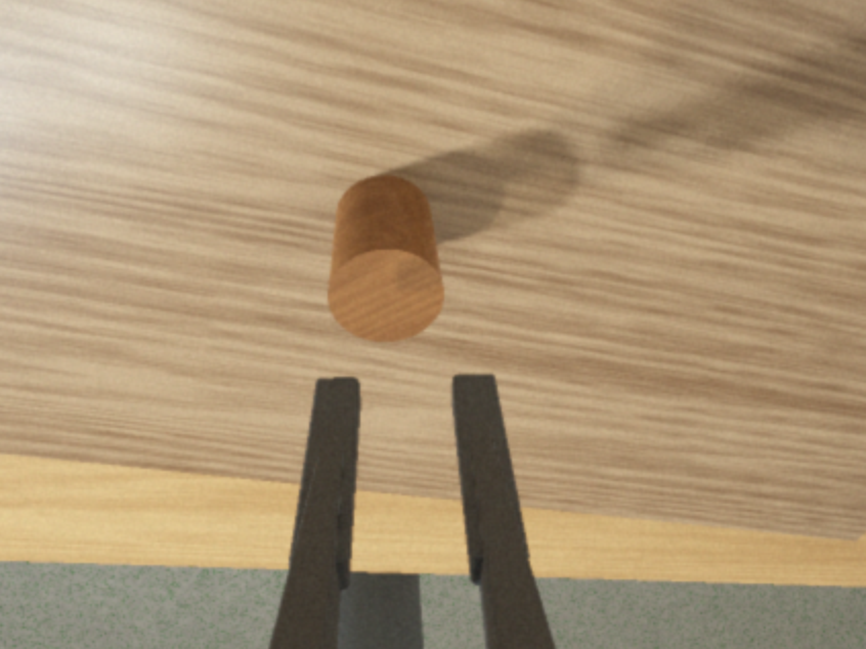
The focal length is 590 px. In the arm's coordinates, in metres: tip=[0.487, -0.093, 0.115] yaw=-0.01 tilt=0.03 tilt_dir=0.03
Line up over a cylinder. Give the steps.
Cylinder: at (383, 261)
Where the gripper would land: (400, 295)
Gap right in the picture ≈ -0.004 m
Gap up in the picture ≈ 0.011 m
Picture right, in the arm's axes = (cos(yaw), sin(yaw)) = (cos(-0.01), sin(-0.01)) = (1.000, -0.010)
Picture up, in the arm's axes = (-sin(yaw), cos(yaw)) = (0.010, 1.000)
Move = gap right * picture right + gap up * picture up = -0.004 * (1.000, -0.010) + 0.011 * (0.010, 1.000) = (-0.004, 0.011) m
Goal = tip + move = (0.487, -0.093) + (-0.004, 0.011) = (0.483, -0.082) m
Distance to move = sqrt((-0.004)^2 + 0.011^2) = 0.012 m
Lined up to begin with (within 0.02 m)? 0.012 < 0.02, so yes
